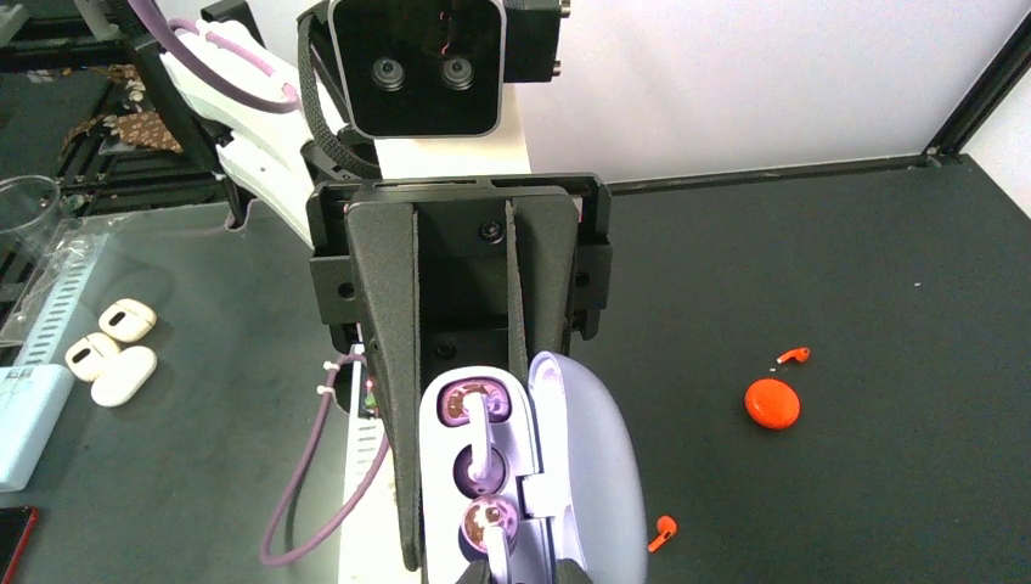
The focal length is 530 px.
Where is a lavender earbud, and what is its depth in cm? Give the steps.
Location: (491, 511)
Edge pixels: (461, 523), (517, 523)
Apparent span = 517 - 461 = 56 px
Real span ~ 1.2 cm
Depth = focal length * real span / apparent span = 530 * 1.2 / 56 = 11.4 cm
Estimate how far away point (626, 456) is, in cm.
10.8
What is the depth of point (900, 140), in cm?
78.7
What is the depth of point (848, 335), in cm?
57.2
